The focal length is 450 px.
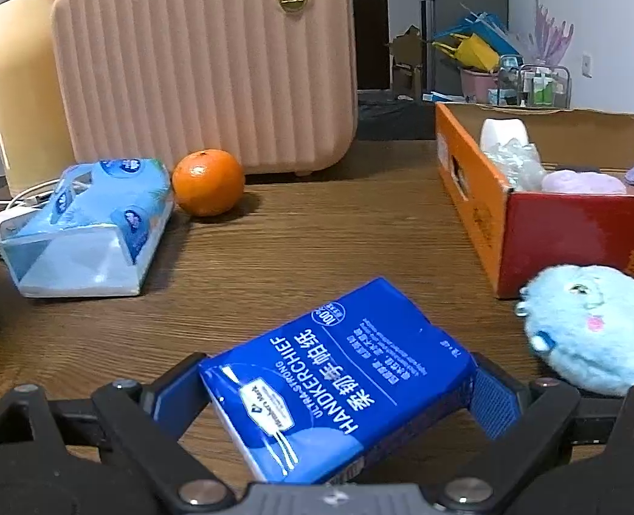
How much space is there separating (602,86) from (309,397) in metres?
1.84

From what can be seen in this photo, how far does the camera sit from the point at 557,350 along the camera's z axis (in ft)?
0.61

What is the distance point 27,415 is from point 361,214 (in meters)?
0.32

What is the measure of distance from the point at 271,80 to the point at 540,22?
7.396 feet

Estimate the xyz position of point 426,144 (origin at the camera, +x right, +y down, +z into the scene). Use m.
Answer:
(0.131, -0.136, 0.524)

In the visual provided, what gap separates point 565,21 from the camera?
5.429 feet

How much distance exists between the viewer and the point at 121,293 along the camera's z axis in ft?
0.96

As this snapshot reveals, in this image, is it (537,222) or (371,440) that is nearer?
(371,440)

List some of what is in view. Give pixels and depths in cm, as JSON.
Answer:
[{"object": "wooden table", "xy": [316, 238], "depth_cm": 34.7}, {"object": "pink hard case", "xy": [205, 54], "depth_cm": 38.0}, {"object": "yellow thermos", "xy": [20, 73], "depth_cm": 41.0}, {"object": "blue handkerchief tissue pack", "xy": [340, 378], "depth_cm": 12.8}, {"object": "light blue tissue package", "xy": [90, 225], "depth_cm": 26.8}]

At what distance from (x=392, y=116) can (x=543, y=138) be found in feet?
2.61

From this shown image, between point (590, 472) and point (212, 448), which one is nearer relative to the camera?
point (590, 472)

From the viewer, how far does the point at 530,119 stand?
0.41 meters

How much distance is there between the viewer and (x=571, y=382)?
0.617 feet

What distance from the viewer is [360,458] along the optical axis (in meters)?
0.11

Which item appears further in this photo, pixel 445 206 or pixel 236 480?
pixel 445 206

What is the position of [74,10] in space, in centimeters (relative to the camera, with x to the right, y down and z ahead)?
(-24.5, -24.3, 35.6)

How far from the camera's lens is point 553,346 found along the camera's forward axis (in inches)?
7.41

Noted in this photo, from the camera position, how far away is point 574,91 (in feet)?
5.52
